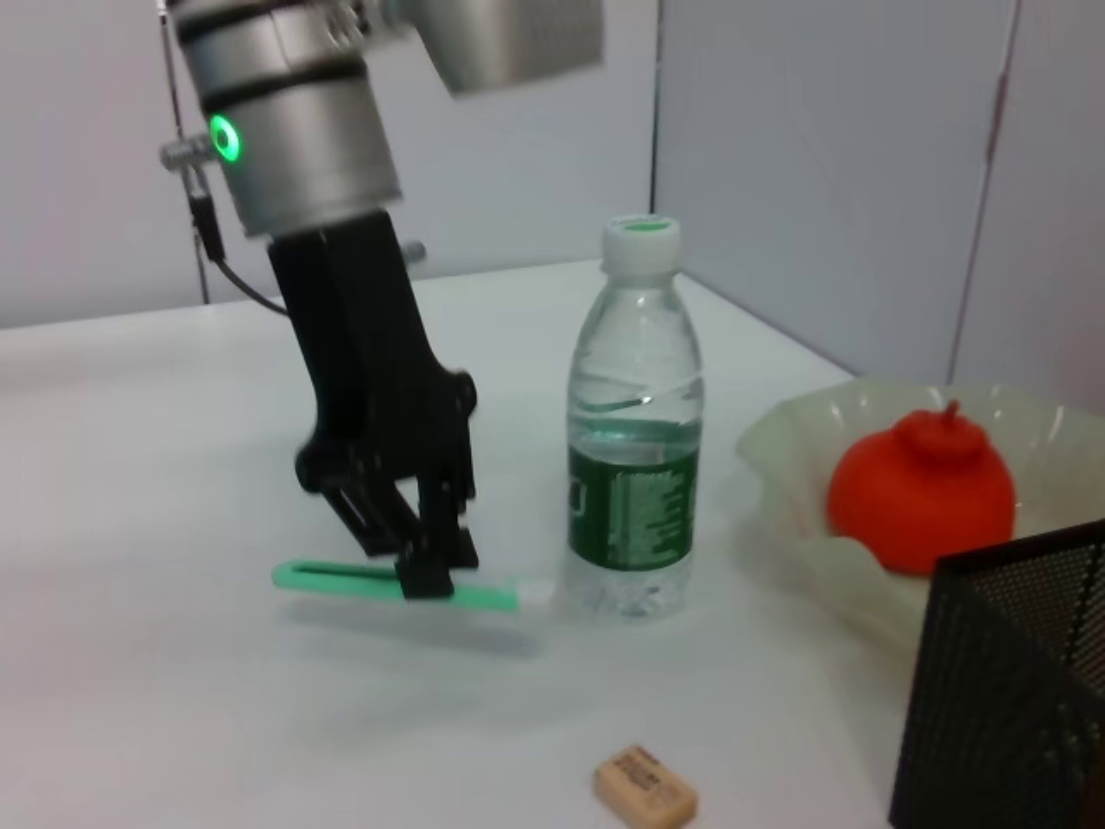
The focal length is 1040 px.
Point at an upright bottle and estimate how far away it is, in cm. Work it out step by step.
Location: (632, 422)
Edge pixels: (629, 619), (640, 217)
Size in the image = √((640 - 629)² + (619 - 217)²) = 402 px
Actual size ≈ 18.0 cm
Distance from the camera = focal length × actual size / size in the image = 1040 × 18.0 / 402 = 46.6 cm
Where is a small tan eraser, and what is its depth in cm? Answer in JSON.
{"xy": [646, 788], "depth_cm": 37.0}
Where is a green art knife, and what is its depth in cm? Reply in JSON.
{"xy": [366, 586], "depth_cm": 43.3}
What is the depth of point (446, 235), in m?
0.924
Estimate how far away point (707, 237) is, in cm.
89.8
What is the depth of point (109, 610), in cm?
48.3
